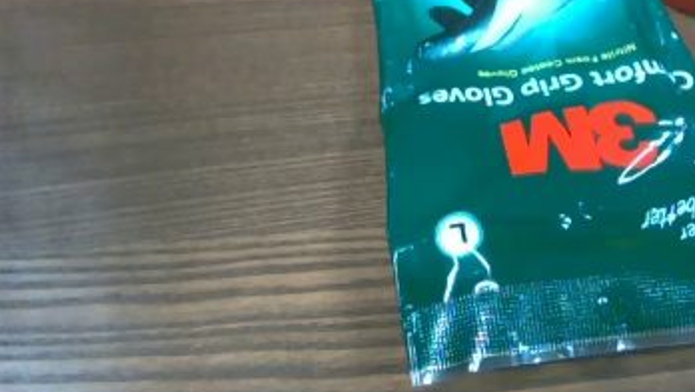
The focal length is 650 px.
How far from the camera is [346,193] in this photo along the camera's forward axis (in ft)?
0.833

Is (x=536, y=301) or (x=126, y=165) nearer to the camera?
(x=536, y=301)

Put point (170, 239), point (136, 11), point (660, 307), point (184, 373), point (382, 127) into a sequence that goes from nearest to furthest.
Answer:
point (660, 307)
point (184, 373)
point (170, 239)
point (382, 127)
point (136, 11)

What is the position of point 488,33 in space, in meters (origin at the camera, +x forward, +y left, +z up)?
(0.267, -0.059, 0.068)

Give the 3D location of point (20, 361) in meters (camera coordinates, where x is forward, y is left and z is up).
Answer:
(0.227, 0.104, -0.054)

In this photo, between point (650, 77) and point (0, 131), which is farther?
point (0, 131)

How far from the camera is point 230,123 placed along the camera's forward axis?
0.271m

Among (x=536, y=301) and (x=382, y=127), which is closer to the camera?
(x=536, y=301)

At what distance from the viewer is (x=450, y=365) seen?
0.202 metres

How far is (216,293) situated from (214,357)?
0.90 inches

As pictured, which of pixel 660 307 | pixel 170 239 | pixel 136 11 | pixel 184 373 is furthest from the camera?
pixel 136 11

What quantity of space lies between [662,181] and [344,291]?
120mm

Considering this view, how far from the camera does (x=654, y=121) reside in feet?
0.744

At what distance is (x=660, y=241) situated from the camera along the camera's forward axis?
0.678 ft

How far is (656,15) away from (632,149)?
0.077 metres

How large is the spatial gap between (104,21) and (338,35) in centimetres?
10.0

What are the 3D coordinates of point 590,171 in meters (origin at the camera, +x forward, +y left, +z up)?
(0.220, -0.086, 0.009)

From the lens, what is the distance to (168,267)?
9.50 inches

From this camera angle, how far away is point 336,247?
9.57 inches

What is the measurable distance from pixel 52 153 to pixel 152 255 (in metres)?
0.060

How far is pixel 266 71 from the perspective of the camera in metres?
0.284

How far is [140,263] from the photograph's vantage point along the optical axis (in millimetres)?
242
